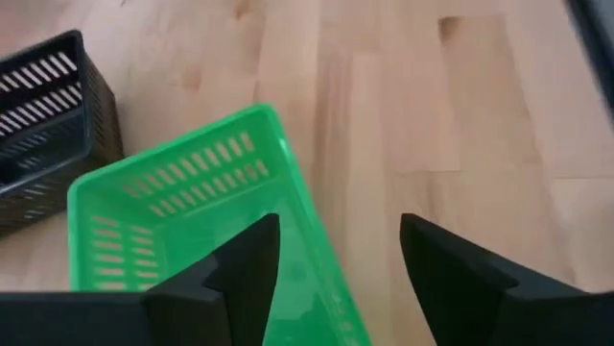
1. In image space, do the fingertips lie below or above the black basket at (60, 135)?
below
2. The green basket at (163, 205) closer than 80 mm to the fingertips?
no
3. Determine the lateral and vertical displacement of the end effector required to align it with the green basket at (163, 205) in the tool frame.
102 mm to the left; 29 mm down
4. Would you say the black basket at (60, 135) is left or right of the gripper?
left
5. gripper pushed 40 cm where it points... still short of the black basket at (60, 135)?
no
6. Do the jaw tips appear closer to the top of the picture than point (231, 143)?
no
